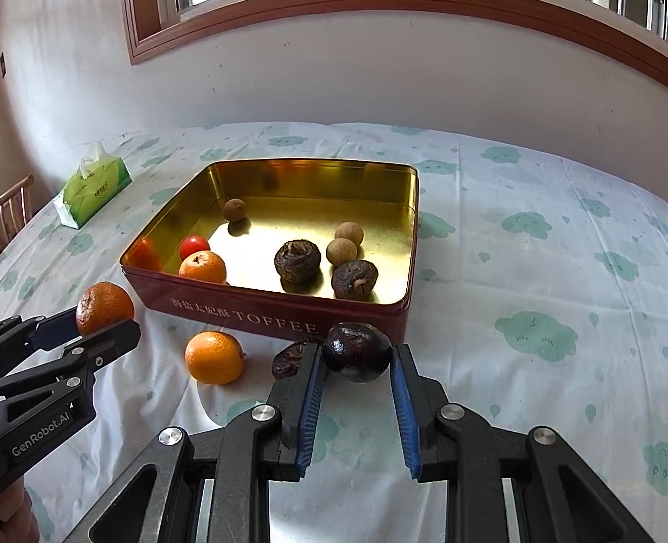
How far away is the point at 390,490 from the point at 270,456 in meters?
0.115

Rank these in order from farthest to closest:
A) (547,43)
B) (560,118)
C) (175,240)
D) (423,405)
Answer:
(560,118) > (547,43) > (175,240) > (423,405)

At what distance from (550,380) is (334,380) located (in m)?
0.152

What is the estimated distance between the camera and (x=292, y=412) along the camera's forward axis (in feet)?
0.259

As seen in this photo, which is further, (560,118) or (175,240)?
(560,118)

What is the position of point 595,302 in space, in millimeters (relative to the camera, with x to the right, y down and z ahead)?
(236, 28, 208)

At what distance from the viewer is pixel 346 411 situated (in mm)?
177

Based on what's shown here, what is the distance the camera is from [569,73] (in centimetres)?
37.4

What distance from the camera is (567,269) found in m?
0.239

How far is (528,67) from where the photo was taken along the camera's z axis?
40.8cm

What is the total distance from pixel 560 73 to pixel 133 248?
71.9cm

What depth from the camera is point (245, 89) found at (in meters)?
0.655

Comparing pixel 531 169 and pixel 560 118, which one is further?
pixel 560 118

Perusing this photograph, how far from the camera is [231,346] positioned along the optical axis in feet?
0.618

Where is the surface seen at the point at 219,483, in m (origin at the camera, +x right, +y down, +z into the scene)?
(-0.026, 0.045, 0.053)

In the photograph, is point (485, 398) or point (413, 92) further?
point (413, 92)

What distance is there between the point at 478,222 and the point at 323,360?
25.3 cm

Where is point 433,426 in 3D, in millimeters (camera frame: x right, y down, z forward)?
(25, 40, 71)

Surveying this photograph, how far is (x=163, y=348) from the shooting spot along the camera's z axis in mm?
219

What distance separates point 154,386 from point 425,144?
0.461 m

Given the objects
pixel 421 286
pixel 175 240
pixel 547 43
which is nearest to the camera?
pixel 421 286

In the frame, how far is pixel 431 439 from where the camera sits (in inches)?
2.69

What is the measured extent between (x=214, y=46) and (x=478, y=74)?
0.620 meters
